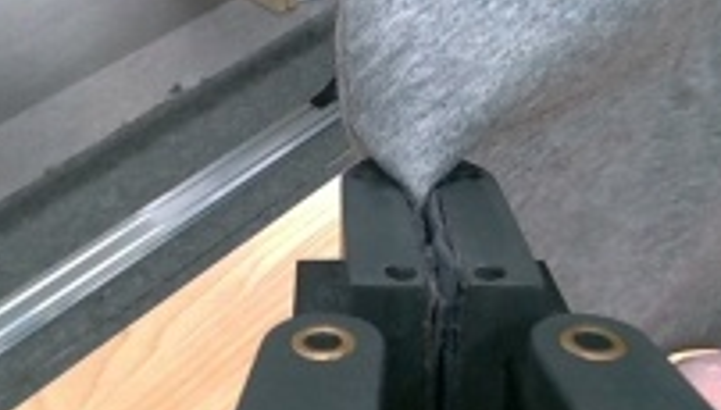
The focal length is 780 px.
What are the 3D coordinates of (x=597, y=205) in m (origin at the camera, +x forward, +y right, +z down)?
(0.169, 0.051, 0.000)

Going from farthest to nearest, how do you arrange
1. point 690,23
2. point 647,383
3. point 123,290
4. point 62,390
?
point 123,290
point 62,390
point 690,23
point 647,383

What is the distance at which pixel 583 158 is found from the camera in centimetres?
15.9

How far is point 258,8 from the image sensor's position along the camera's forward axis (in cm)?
171.6

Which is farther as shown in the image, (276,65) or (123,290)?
(276,65)

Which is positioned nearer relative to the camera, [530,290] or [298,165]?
[530,290]

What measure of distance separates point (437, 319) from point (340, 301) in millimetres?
11

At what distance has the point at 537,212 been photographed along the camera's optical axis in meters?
0.157

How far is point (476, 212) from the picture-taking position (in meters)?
0.098

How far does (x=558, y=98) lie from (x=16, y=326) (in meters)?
1.175

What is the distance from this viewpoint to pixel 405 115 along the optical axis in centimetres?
10.9

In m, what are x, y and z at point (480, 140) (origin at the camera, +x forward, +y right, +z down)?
(0.117, 0.018, -0.010)

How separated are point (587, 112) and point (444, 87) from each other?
51 mm

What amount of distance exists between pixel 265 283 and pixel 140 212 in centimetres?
90.3

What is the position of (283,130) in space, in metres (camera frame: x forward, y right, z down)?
(1.423, -0.143, -0.139)

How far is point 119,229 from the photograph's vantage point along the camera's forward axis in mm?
1270

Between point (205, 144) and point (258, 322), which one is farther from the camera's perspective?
point (205, 144)

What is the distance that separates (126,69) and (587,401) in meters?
1.611

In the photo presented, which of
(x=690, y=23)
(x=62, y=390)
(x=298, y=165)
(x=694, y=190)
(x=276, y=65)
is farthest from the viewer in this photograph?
(x=276, y=65)

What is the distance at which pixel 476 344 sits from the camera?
8.2 centimetres

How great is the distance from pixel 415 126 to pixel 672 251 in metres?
0.108

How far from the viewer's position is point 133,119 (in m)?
1.463

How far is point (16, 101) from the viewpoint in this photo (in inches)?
59.63
